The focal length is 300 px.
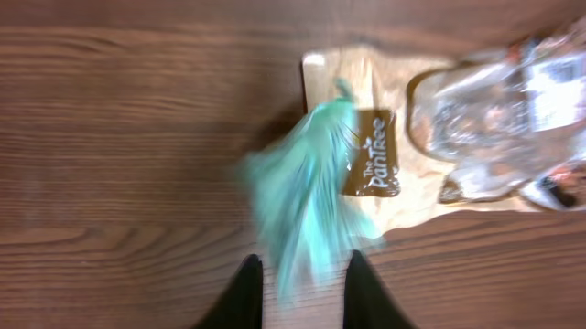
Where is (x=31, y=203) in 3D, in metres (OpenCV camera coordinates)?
(-0.223, 0.032, 0.250)

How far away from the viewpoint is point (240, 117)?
0.238m

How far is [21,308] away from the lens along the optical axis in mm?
276

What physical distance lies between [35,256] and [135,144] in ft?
0.471

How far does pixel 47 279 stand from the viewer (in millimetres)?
269

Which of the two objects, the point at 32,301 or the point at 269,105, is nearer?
the point at 269,105

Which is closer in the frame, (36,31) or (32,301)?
(36,31)

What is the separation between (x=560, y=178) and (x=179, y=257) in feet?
1.076

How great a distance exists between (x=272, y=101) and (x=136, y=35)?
0.366 feet

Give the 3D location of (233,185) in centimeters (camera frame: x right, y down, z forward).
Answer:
(-5.2, 1.7, 25.2)

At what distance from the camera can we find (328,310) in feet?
0.945

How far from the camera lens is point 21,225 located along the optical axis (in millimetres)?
255

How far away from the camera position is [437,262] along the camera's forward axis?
280 millimetres

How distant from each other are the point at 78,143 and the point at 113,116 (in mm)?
39

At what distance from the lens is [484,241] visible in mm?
276

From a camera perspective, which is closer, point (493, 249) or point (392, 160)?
point (392, 160)

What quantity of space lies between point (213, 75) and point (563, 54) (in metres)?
0.257

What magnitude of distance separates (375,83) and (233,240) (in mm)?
179

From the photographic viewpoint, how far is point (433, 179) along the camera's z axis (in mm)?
238

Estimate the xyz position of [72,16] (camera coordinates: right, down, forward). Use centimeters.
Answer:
(-16.2, -10.9, 21.5)

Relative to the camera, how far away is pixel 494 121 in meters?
0.222
